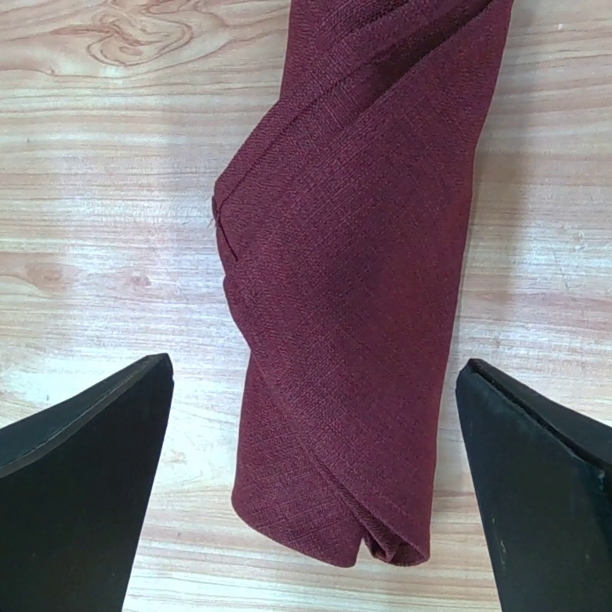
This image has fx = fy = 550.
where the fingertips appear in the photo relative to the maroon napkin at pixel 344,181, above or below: Below
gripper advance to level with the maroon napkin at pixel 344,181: 6 cm
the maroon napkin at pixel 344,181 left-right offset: Right by 1 cm
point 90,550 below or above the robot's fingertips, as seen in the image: Below
